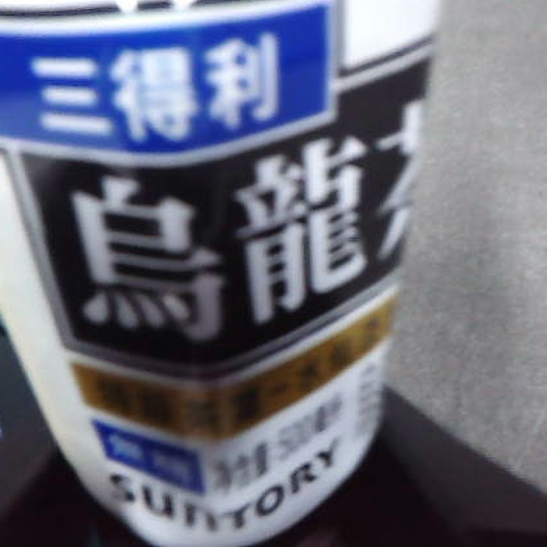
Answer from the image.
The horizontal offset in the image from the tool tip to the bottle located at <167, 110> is 0.006m to the left.
